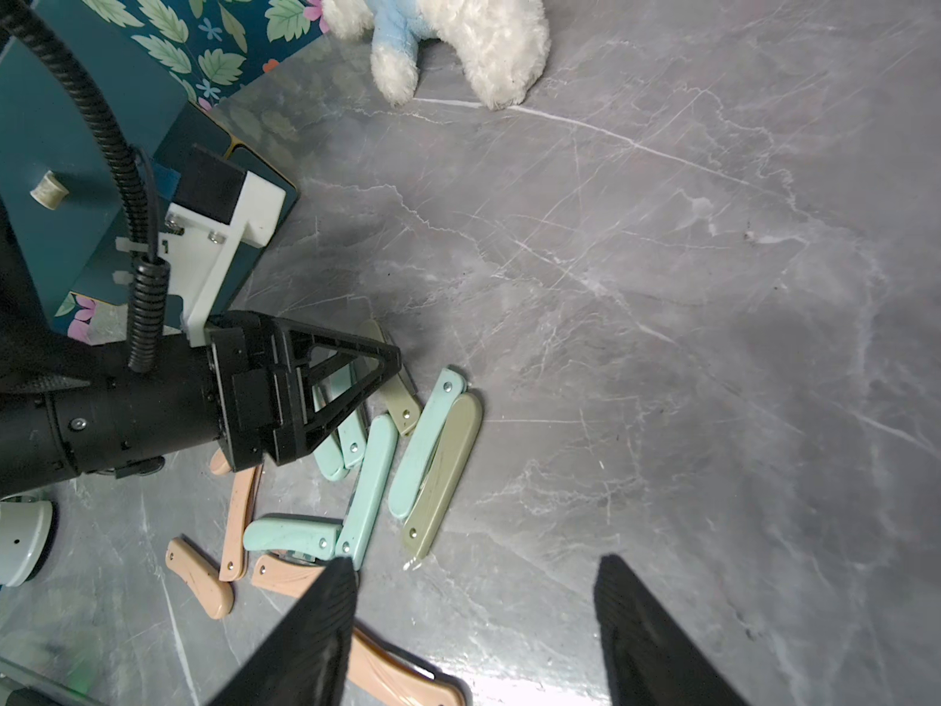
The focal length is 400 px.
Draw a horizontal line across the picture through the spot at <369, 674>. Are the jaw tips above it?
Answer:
yes
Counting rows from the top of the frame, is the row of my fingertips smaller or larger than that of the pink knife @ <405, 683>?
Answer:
smaller
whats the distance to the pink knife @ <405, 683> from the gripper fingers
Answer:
7.3 in
